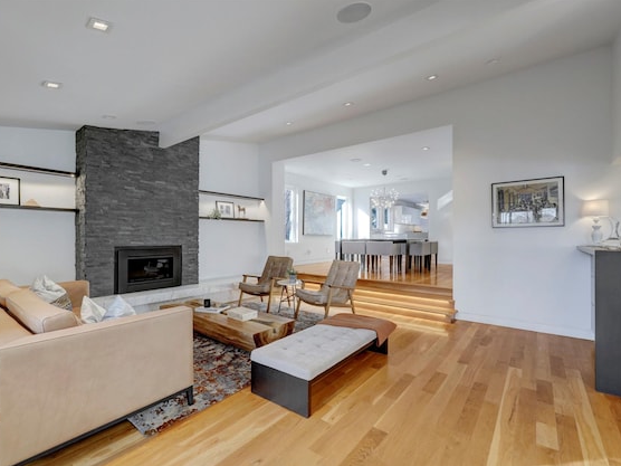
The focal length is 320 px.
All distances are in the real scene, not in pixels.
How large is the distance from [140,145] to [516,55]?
5.58m

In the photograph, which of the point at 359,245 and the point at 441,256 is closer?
the point at 359,245

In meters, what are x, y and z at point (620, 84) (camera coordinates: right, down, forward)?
(3.29, -1.58, 3.49)

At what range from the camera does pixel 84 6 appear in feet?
7.41

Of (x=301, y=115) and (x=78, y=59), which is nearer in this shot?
(x=78, y=59)

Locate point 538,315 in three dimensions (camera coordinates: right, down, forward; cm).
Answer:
(297, 107, 426)

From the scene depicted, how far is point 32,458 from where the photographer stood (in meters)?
1.66

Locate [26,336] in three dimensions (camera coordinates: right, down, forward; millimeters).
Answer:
(-1535, 560, 1716)

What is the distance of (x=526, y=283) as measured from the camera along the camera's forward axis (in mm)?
4344

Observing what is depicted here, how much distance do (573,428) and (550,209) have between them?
287cm

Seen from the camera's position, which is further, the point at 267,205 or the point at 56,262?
the point at 267,205

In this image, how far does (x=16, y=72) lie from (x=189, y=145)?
318 cm

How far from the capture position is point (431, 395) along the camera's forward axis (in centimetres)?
260

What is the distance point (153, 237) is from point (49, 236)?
1.43 metres

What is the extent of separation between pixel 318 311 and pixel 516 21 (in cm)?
444

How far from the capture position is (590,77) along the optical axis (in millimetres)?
3943

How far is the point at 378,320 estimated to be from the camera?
3472 millimetres

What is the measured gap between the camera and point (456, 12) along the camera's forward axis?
2.60 meters

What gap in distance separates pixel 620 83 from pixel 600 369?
297 centimetres

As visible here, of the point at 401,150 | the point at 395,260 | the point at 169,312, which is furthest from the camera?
the point at 395,260

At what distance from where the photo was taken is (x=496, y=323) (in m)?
4.54

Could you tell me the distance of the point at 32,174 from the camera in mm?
4643

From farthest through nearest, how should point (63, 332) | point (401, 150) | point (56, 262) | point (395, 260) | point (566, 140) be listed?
1. point (395, 260)
2. point (401, 150)
3. point (56, 262)
4. point (566, 140)
5. point (63, 332)
